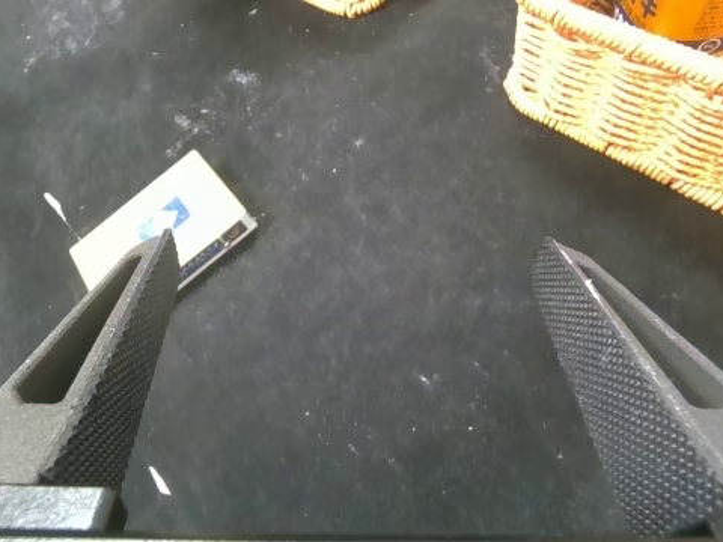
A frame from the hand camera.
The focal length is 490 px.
The depth of the surface at column 128, row 76 is 360 millimeters.
A string stretched from the cream card box at column 199, row 220 to the surface at column 83, row 207 would measure 108 millimeters.
Measured from the camera, the farther of the surface at column 62, row 462 and the surface at column 265, row 154 is the surface at column 265, row 154.
The cream card box at column 199, row 220 sits 267 millimeters from the camera.
The 3D distance between the surface at column 109, row 139 and the surface at column 128, row 76 comes to 60 millimeters.
The surface at column 83, row 207 sits 314 millimeters from the camera.
Looking through the camera, the surface at column 392, row 240 is about 256 millimeters away.
The estimated depth of the surface at column 109, row 139 from the camera is 335 millimeters.
